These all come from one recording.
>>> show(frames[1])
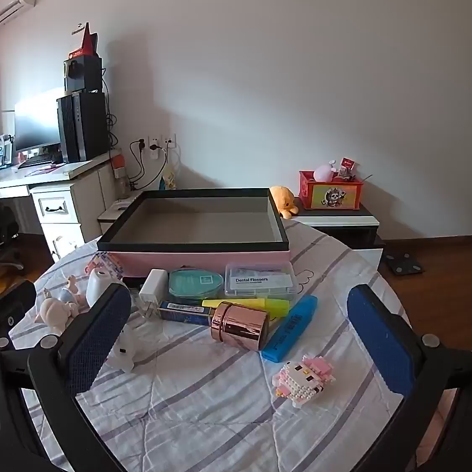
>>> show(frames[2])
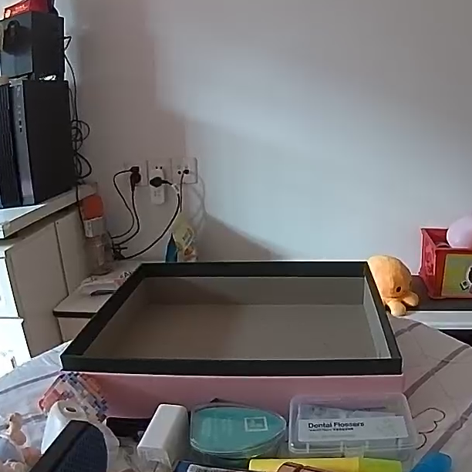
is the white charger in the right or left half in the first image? left
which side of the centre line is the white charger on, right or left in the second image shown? left
